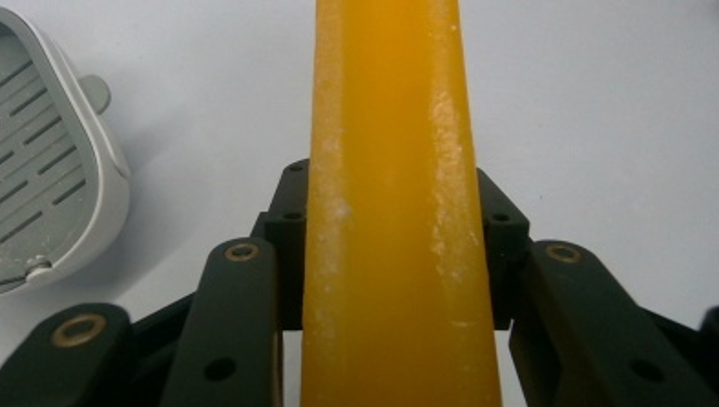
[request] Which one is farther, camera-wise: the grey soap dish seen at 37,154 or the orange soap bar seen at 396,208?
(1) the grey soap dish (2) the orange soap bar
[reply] 1
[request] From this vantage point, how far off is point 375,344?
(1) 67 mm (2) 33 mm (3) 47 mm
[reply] 1
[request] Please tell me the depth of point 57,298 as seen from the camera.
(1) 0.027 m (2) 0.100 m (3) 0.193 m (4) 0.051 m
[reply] 3
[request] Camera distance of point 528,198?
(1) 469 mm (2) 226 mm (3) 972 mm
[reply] 2
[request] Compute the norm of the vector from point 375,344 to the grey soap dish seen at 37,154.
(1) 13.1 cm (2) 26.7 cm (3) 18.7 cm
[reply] 3
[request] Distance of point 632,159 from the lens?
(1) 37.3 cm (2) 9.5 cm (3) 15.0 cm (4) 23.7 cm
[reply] 4
